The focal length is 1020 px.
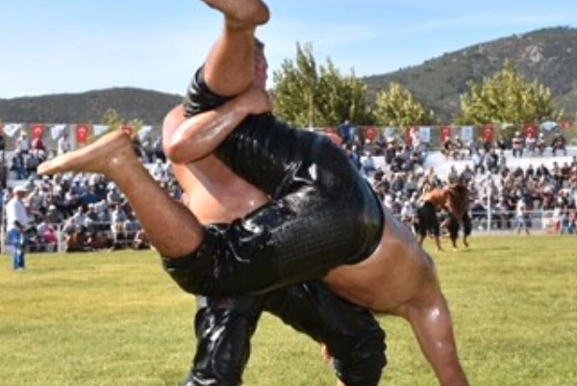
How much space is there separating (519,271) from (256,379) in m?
10.9

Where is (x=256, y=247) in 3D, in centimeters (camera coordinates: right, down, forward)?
(-14, 23, 437)

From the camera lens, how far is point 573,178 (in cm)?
4521

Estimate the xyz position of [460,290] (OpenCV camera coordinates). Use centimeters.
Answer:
(251, 142, 1488)

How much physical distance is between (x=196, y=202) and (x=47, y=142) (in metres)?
42.6

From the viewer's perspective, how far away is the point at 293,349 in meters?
9.67

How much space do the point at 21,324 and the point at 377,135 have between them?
143 feet

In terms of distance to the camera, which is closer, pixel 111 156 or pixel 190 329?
pixel 111 156

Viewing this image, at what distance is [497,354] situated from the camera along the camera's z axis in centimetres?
881

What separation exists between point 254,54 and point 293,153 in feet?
1.61

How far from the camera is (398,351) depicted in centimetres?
930

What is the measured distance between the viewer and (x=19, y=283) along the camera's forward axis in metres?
19.8

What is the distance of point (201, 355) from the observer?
4.91m

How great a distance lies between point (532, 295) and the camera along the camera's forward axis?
13.7 meters

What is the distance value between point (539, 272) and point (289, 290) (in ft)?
43.1

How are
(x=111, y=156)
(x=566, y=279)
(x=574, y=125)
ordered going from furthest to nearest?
1. (x=574, y=125)
2. (x=566, y=279)
3. (x=111, y=156)

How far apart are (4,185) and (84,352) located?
33.2 metres

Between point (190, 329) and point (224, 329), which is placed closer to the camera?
point (224, 329)

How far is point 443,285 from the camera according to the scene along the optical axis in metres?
15.7

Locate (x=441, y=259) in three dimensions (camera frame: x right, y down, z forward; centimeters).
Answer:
(346, 150, 2302)

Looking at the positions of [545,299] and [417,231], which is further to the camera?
[417,231]

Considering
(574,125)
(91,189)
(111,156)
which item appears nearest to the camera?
(111,156)

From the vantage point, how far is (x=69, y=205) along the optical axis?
3786 cm
